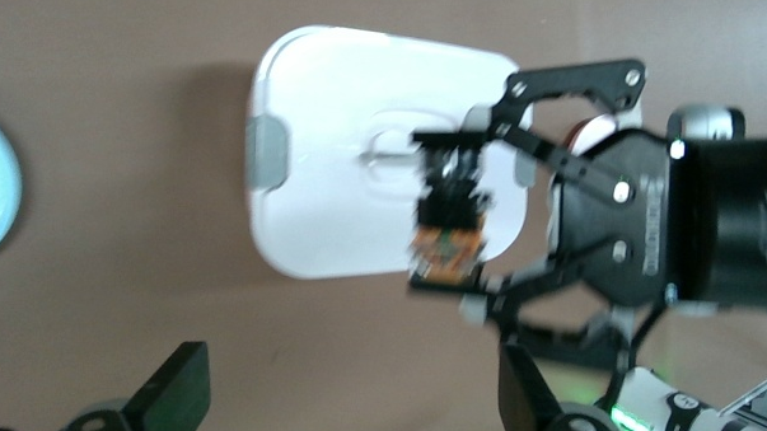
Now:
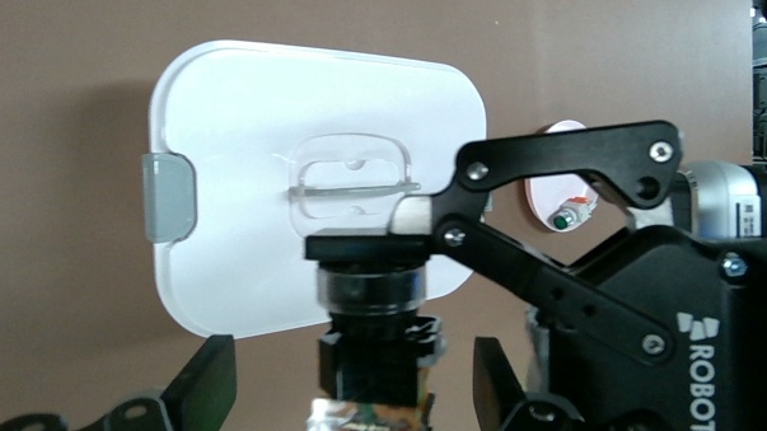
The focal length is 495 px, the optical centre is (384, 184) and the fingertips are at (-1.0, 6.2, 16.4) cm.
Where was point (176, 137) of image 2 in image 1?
[276, 104]
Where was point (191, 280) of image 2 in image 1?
[282, 223]
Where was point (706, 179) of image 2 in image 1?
[693, 116]
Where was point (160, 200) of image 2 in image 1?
[262, 153]
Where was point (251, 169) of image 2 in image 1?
[332, 134]
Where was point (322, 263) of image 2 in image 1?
[423, 144]
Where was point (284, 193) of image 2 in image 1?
[357, 157]
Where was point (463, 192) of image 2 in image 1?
[509, 105]
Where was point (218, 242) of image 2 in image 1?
[305, 192]
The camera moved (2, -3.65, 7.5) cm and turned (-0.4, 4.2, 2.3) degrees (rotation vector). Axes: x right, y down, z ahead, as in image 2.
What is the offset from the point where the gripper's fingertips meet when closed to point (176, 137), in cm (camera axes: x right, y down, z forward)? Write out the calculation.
Match in image 1: (276, 104)
Lens distortion: small
Without the rotation = (276, 104) rotated by (0.4, -4.2, -2.3) degrees = (234, 104)
Shift in x = 234 - 176 = 58 px
Pixels from centre = 234 - 384 = -150 px
Depth = (focal length * move right - pixels from centre * move ahead) / shift = (495 * 2 - (-150) * 7.5) / 58 = (990 - (-1125)) / 58 = 2115 / 58 = 36.5 cm
Right of the camera = (x - centre x) * depth / focal length = (176 - 384) * 36.5 / 495 = -15.3 cm
Down from the camera = (y - centre y) * depth / focal length = (137 - 184) * 36.5 / 495 = -3.5 cm
Offset = (right, down, depth) - fingertips = (-15.3, -3.5, 36.5) - (-1.0, 6.2, 16.4) = (-14.3, -9.7, 20.1) cm
Between the fingers? no
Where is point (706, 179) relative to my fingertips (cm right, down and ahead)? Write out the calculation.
Match in image 1: (693, 116)
Lens distortion: small
Without the rotation = (693, 116) rotated by (0.4, -4.2, -2.3) degrees = (642, 104)
Shift in y = 104 - 179 = -75 px
Pixels from centre = 104 - 184 = -80 px
Depth = (focal length * move down - pixels from centre * move ahead) / shift = (495 * (-3.65) - (-80) * 7.5) / (-75) = (-1806.75 - (-600)) / (-75) = -1206.75 / (-75) = 16.1 cm
Right of the camera = (x - centre x) * depth / focal length = (706 - 384) * 16.1 / 495 = 10.5 cm
Down from the camera = (y - centre y) * depth / focal length = (179 - 184) * 16.1 / 495 = -0.2 cm
Offset = (right, down, depth) - fingertips = (10.5, -0.2, 16.1) - (-1.0, 6.2, 16.4) = (11.5, -6.4, -0.3) cm
Between the fingers? no
